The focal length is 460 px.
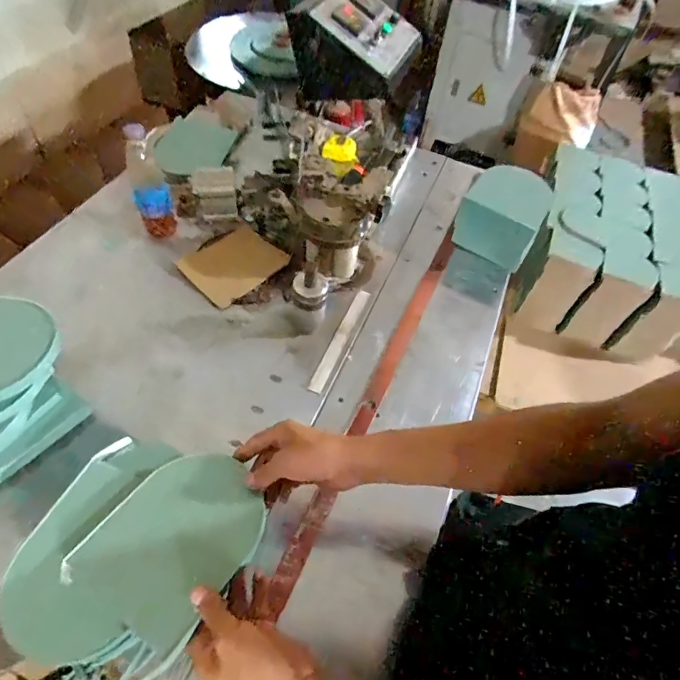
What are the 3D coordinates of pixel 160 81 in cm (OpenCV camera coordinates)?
(-53.2, -76.5, 134.9)

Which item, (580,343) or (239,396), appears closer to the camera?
(239,396)

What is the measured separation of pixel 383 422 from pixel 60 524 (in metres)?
0.422

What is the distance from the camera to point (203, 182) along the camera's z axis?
0.868m

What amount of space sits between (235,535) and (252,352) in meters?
0.323

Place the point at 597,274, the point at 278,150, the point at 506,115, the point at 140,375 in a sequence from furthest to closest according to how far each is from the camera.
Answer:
the point at 506,115 > the point at 597,274 > the point at 278,150 > the point at 140,375

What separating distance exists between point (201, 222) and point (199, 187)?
6.5cm

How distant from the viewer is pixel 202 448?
64.2cm

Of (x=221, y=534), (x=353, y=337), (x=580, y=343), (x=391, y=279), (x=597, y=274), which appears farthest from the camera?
(x=580, y=343)

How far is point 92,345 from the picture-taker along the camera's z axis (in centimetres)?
70.7

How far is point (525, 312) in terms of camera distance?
164.1cm

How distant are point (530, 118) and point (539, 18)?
0.461m

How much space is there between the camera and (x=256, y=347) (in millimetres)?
738

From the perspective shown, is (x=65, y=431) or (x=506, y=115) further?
(x=506, y=115)

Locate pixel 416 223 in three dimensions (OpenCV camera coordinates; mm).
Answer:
(161, -245, 959)

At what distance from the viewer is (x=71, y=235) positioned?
836 millimetres

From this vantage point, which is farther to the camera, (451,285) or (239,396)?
(451,285)

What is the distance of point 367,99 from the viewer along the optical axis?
117.6 cm

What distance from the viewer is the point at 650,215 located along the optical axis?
1560 millimetres

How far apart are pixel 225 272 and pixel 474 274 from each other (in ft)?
1.604

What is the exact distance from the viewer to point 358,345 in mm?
765

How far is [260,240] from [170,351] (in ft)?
0.932

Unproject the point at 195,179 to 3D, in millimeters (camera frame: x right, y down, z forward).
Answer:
(-275, -304, 865)
